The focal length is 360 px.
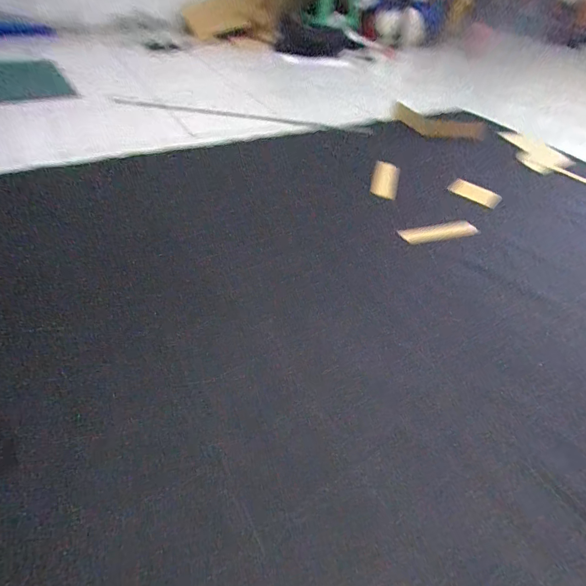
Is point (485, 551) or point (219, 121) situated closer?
point (485, 551)

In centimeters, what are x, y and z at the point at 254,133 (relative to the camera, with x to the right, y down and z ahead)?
(-14.0, -57.6, 129.3)

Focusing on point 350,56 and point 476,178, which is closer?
point 476,178

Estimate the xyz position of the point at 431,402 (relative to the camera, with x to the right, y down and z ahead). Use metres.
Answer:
(0.232, 0.183, 0.600)

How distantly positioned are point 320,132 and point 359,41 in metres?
1.51

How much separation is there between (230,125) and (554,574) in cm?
156.2

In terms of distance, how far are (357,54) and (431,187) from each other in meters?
1.55

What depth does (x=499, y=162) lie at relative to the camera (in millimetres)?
1311

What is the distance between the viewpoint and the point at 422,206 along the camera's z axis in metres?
1.38

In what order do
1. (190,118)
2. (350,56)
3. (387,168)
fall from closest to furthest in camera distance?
(387,168)
(190,118)
(350,56)

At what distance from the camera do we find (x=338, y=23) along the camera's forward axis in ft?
7.26

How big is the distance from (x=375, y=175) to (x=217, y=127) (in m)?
0.76

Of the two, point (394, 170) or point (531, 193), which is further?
point (531, 193)

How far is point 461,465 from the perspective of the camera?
1.827ft

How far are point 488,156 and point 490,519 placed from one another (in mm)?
1227

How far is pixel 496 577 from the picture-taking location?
1.520 feet

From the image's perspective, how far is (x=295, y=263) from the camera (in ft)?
3.49

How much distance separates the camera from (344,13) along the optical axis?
2161 millimetres

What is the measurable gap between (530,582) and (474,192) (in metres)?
0.96

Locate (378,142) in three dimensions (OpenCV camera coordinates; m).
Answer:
(0.315, -0.552, 1.320)

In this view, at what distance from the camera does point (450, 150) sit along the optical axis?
4.219ft

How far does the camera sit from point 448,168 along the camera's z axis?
1316 millimetres

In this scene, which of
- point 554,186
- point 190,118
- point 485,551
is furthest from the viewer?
point 190,118
